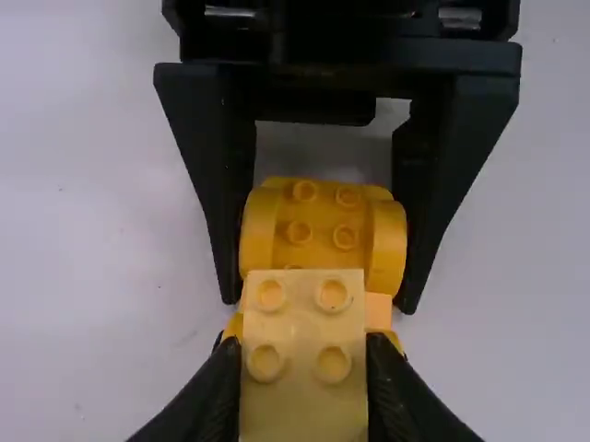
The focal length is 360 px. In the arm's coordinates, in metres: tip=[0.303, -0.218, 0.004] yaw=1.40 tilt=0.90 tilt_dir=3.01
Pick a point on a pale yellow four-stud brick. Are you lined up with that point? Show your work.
Pale yellow four-stud brick: at (302, 397)
Spot straight below the gripper: (304, 354)
Error right in the picture ≈ 0.000 m
Error up in the picture ≈ -0.010 m
Picture right, in the arm's axes = (cos(yaw), sin(yaw)) = (cos(1.40), sin(1.40)) = (0.170, 0.985)
Picture up, in the arm's axes = (-sin(yaw), cos(yaw)) = (-0.985, 0.170)
Move = error right * picture right + error up * picture up = 0.000 * (0.170, 0.985) + (-0.010) * (-0.985, 0.170) = (0.010, -0.002) m
Target = tip + move = (0.303, -0.218) + (0.010, -0.002) = (0.313, -0.220) m
Distance to move = sqrt(0.010^2 + (-0.002)^2) = 0.010 m
Lined up (within 0.02 m)? 0.010 < 0.02, so yes
